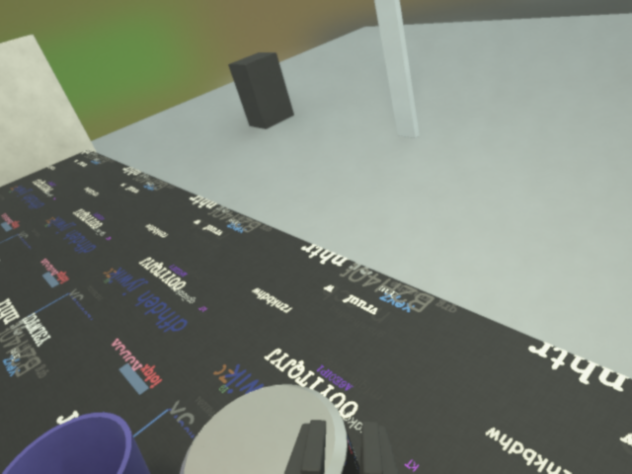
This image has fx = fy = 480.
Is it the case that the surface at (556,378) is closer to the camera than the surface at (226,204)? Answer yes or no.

Yes

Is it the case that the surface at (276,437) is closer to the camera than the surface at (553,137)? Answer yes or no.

Yes

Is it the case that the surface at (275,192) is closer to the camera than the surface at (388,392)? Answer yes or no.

No

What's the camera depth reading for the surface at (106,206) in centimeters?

Approximately 79.2 centimetres

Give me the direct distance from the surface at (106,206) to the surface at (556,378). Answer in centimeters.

Approximately 70.4 centimetres

